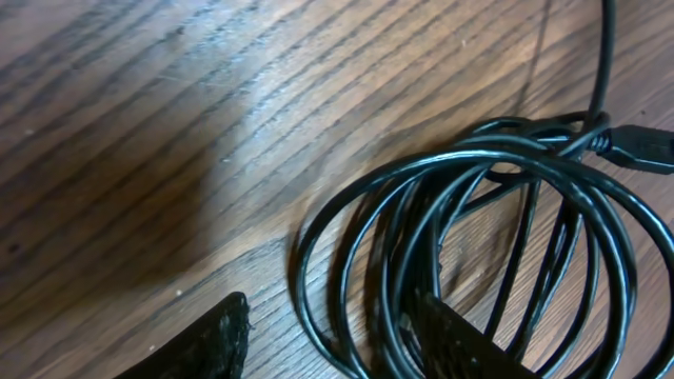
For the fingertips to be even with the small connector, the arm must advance 53 millimetres.
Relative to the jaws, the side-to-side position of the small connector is 114 millimetres right.
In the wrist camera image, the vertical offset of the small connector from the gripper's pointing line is 30 millimetres up.
